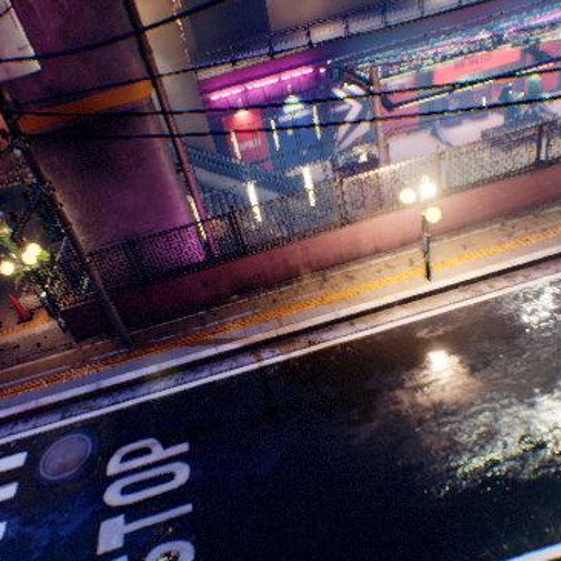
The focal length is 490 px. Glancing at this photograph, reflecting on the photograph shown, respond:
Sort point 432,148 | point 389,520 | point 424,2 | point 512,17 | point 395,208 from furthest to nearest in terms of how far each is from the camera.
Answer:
point 424,2 > point 432,148 > point 512,17 > point 395,208 > point 389,520

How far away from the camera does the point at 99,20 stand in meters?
10.3

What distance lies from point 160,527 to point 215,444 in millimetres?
1689

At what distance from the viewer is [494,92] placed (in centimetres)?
3480

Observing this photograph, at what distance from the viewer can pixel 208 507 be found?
7.95 metres

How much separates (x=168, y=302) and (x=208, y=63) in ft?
125

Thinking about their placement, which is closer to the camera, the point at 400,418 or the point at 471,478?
the point at 471,478

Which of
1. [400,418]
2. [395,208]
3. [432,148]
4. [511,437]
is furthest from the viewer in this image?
[432,148]

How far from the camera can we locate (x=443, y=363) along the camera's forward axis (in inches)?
372

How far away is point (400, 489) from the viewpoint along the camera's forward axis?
7514 millimetres

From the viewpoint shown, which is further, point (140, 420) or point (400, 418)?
point (140, 420)

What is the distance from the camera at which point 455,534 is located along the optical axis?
6.79 meters

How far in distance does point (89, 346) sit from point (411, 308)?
778 centimetres

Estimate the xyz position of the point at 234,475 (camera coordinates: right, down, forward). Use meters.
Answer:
(-0.80, 3.38, 8.36)

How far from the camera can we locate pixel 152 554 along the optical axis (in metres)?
7.49

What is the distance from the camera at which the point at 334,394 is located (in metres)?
9.39

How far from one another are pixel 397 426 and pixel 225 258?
18.5 ft

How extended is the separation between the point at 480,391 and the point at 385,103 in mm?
15262

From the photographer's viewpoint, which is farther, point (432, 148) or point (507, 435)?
point (432, 148)

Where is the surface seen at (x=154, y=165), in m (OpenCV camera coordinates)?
(-3.08, -2.79, 12.09)

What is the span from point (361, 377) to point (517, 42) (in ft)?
67.1

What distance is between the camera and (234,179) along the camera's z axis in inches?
1036

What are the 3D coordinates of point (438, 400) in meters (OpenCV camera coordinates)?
(2.83, 2.16, 8.75)
